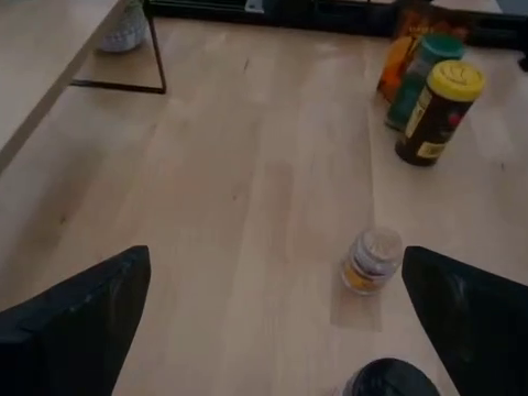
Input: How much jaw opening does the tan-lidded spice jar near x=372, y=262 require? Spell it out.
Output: thirty-nine millimetres
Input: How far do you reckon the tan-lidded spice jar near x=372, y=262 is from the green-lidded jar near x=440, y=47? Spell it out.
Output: two hundred forty-five millimetres
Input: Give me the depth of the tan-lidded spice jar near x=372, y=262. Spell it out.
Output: two hundred eighty-two millimetres
